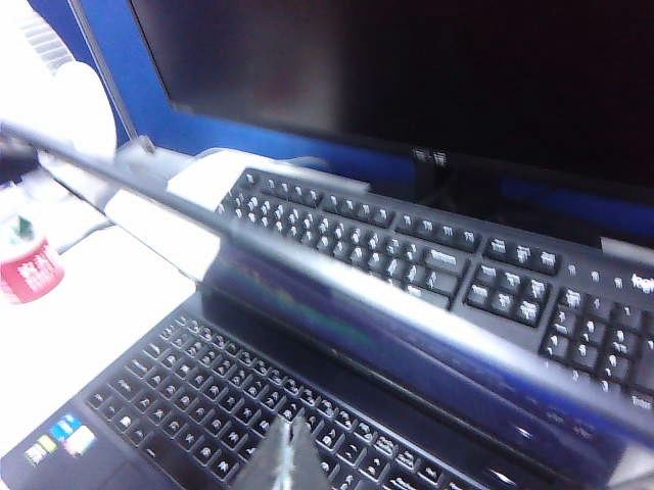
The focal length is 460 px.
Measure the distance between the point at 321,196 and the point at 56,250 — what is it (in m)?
0.356

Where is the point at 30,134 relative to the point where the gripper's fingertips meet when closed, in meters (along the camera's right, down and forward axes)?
(-0.139, -0.091, 0.132)

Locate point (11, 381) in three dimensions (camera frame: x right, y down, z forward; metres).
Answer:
(-0.294, 0.126, 0.426)

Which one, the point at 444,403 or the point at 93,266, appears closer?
the point at 444,403

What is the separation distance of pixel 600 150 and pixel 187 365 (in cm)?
34.4

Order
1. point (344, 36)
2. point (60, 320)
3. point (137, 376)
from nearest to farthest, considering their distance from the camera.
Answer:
point (344, 36) < point (137, 376) < point (60, 320)

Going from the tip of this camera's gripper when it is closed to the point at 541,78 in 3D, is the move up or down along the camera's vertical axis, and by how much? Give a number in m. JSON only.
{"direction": "up", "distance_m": 0.136}

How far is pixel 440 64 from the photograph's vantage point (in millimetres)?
308

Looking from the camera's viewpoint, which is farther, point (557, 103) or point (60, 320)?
point (60, 320)

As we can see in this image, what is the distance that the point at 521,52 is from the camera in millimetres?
275

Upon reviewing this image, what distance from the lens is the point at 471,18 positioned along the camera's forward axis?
10.96 inches

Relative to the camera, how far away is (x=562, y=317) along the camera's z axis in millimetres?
346

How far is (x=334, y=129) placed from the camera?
0.402 m

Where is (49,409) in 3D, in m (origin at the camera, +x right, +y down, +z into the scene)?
(-0.241, 0.142, 0.396)

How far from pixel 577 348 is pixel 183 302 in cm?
34.0

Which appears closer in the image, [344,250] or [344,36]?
[344,36]

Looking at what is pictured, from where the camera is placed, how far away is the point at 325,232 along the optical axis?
0.455 metres

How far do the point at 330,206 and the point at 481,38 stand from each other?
0.744 ft

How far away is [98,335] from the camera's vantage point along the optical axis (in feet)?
1.495

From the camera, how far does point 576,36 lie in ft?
0.830

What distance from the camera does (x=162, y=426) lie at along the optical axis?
1.158ft

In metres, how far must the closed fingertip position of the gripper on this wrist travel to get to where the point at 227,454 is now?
0.266

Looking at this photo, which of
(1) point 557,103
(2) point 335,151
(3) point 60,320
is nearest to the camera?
(1) point 557,103

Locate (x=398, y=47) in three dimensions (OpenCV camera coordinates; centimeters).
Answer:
(4.4, -13.4, 31.7)

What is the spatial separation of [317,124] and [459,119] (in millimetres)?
133

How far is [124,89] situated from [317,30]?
637 mm

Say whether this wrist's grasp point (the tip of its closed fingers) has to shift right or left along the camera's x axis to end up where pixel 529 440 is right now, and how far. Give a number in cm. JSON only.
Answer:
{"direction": "right", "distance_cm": 12.8}
